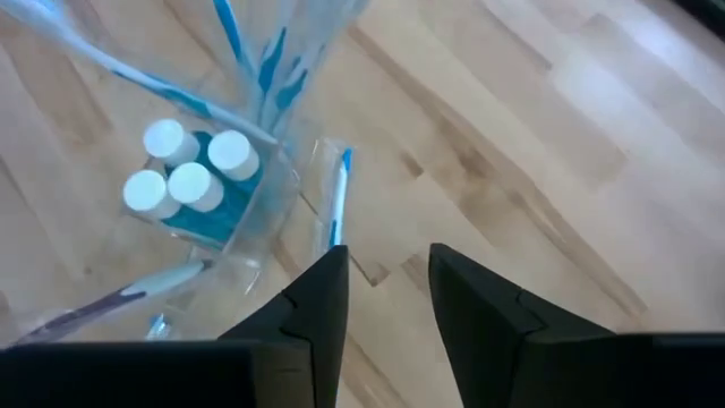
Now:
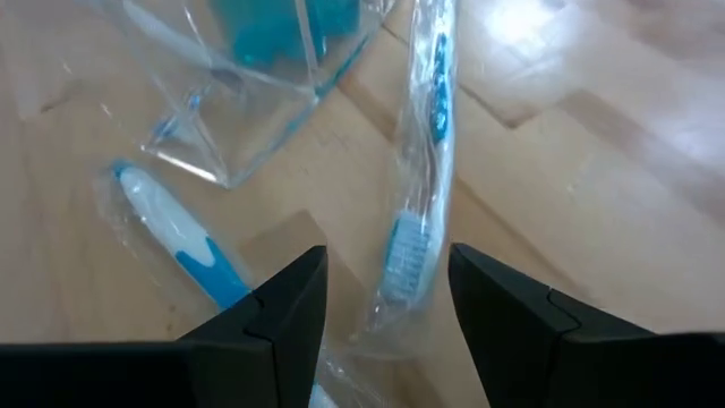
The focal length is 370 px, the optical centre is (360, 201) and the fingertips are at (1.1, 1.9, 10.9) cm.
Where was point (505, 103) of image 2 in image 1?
[369, 265]
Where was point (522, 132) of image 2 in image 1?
[379, 287]
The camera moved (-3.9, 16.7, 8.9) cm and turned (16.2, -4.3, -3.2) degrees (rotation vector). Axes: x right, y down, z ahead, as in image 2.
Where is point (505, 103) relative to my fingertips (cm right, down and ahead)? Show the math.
Match in image 1: (369, 265)
Lens distortion: small
Without the rotation = (369, 265) rotated by (-16.2, 4.3, 3.2) degrees = (392, 383)
Parallax in y = 383 - 103 = 280 px
Pixels from centre = 383 - 201 = 182 px
Depth = (focal length · move down - pixels from centre · move ahead) / parallax = (370 · 16.7 - 182 · 8.9) / 280 = (6179 - 1619.8) / 280 = 4559.2 / 280 = 16.3 cm
Right of the camera = (x - centre x) · depth / focal length = (505 - 360) · 16.3 / 370 = 6.4 cm
Down from the camera = (y - centre y) · depth / focal length = (103 - 201) · 16.3 / 370 = -4.3 cm
From the fingertips = (right, down, depth) - fingertips = (6.4, -4.3, 16.3) - (1.1, 1.9, 10.9) = (5.3, -6.2, 5.4) cm
Would the fingertips close on that exact spot? no
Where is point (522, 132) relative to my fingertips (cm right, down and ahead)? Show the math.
Match in image 1: (379, 287)
Lens distortion: small
Without the rotation = (379, 287) rotated by (-16.2, 4.3, 3.2) degrees = (402, 411)
Parallax in y = 411 - 132 = 279 px
Pixels from centre = 411 - 201 = 210 px
Depth = (focal length · move down - pixels from centre · move ahead) / parallax = (370 · 16.7 - 210 · 8.9) / 279 = (6179 - 1869) / 279 = 4310 / 279 = 15.4 cm
Right of the camera = (x - centre x) · depth / focal length = (522 - 360) · 15.4 / 370 = 6.7 cm
Down from the camera = (y - centre y) · depth / focal length = (132 - 201) · 15.4 / 370 = -2.9 cm
From the fingertips = (right, down, depth) - fingertips = (6.7, -2.9, 15.4) - (1.1, 1.9, 10.9) = (5.6, -4.8, 4.5) cm
Would the fingertips close on that exact spot? no
